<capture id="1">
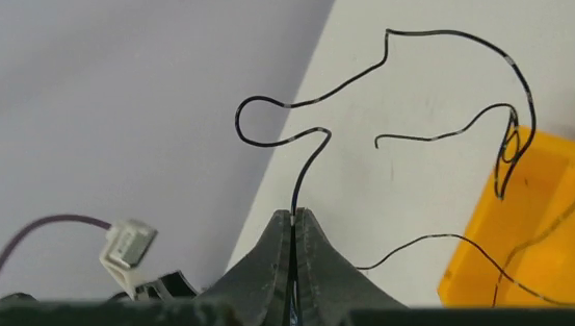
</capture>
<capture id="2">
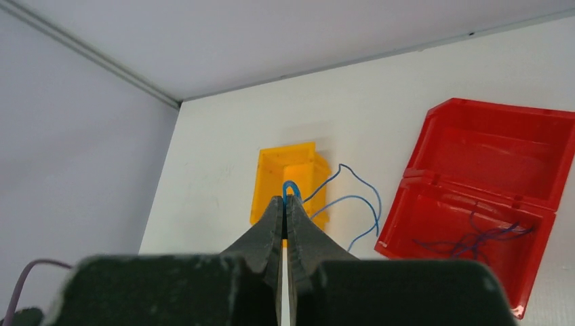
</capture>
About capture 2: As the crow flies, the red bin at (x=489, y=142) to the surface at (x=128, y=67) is 0.863 meters.
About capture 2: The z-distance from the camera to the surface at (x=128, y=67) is 0.804 meters.
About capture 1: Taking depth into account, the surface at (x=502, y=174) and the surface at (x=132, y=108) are 0.524 meters apart.
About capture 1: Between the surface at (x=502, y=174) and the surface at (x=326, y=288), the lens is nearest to the surface at (x=326, y=288).
